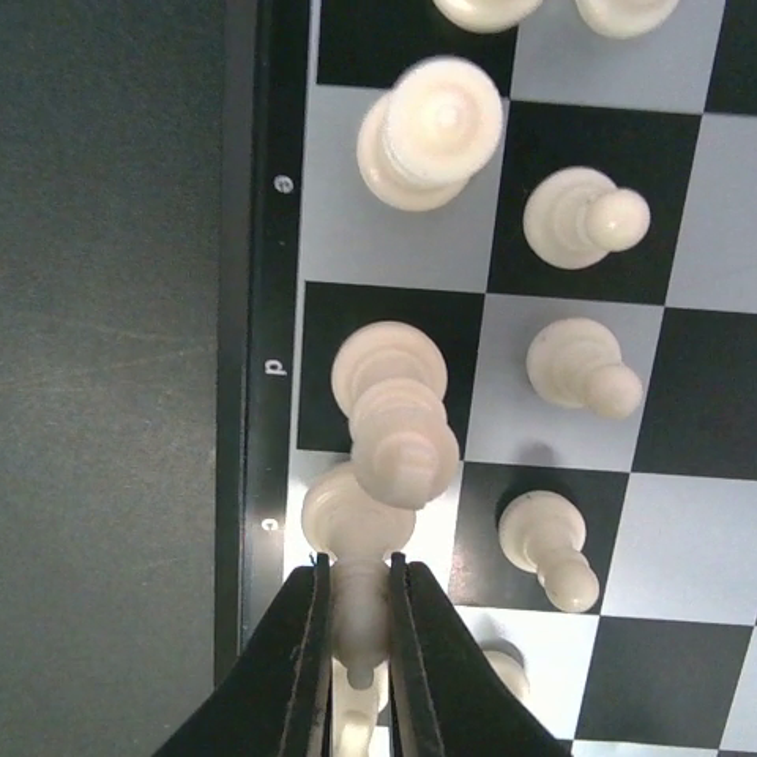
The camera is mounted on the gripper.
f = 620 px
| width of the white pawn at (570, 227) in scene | 1.6 cm |
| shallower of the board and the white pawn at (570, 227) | The white pawn |
